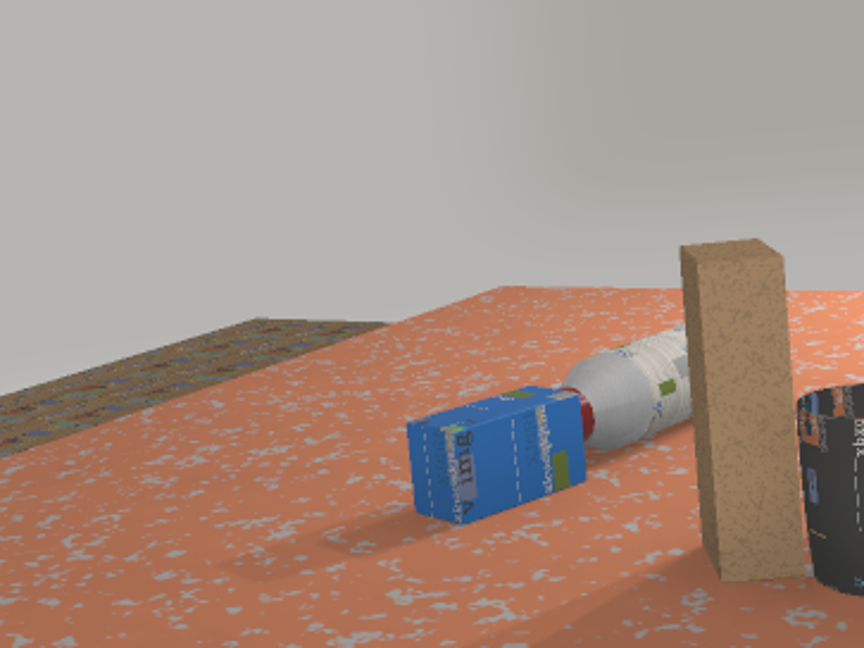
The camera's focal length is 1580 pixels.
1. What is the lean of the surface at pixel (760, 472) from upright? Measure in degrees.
0
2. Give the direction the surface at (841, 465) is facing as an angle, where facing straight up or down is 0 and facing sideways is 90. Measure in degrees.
89
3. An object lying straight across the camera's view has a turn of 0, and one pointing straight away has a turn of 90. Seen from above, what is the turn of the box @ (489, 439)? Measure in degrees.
39
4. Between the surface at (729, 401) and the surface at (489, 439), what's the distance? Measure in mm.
153
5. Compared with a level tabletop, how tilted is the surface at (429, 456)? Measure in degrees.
90
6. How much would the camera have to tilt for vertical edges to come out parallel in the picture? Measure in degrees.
10
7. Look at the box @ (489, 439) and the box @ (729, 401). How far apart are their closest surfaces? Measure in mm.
106
